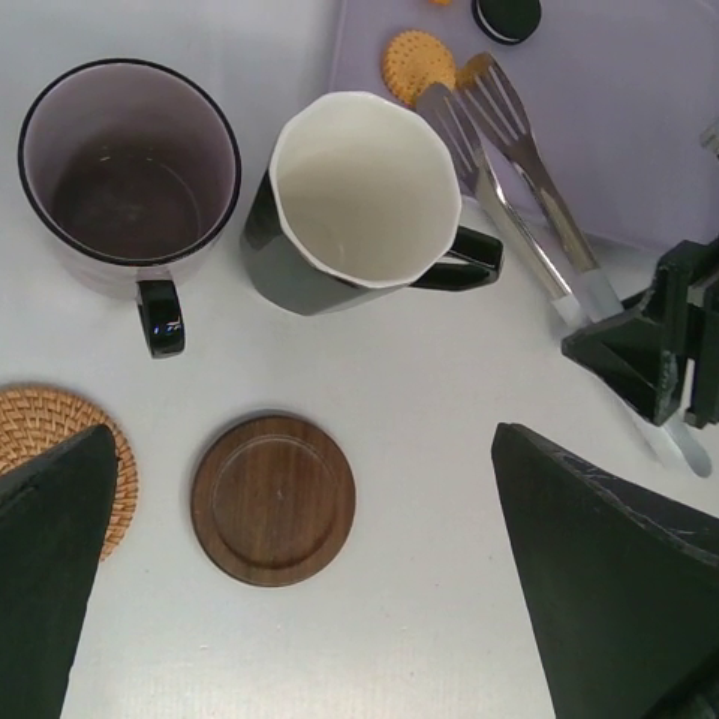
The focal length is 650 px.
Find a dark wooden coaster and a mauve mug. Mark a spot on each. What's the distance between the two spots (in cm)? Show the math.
Dark wooden coaster: at (273, 498), depth: about 34.3 cm
Mauve mug: at (128, 177), depth: about 33.9 cm
Offset across the image: about 18.6 cm
Depth offset = 34.3 - 33.9 = 0.4 cm
Total distance = sqrt(offset across the image^2 + depth offset^2) = sqrt(18.6^2 + 0.4^2) = 18.6 cm
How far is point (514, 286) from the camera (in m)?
0.407
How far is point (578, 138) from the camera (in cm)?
43.2
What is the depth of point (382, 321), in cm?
37.8
